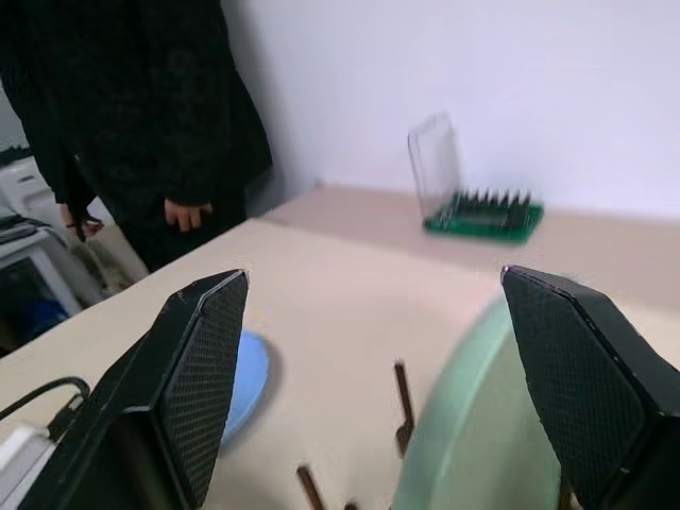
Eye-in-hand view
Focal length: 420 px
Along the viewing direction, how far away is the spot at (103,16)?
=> 80.8 cm
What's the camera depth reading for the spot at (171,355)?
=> 6.4 cm
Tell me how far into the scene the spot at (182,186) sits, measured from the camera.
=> 85.3 cm
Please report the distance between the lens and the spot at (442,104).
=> 67.7 cm
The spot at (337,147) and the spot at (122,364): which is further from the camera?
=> the spot at (337,147)
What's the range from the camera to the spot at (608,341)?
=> 6.6 cm
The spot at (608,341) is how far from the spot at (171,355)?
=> 6.8 cm
